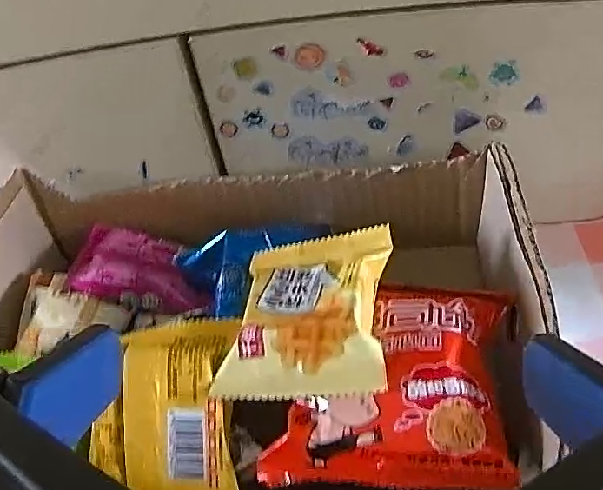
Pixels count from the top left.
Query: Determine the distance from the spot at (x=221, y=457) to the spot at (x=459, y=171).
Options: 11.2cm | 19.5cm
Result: 19.5cm
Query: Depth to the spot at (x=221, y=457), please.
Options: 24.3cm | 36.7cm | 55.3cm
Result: 24.3cm
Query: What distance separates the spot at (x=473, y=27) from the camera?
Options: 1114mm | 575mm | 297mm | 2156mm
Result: 297mm
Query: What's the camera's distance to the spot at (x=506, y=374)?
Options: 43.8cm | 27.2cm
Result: 27.2cm
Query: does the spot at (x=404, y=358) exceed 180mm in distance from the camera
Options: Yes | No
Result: Yes
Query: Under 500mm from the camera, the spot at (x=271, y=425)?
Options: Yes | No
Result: Yes
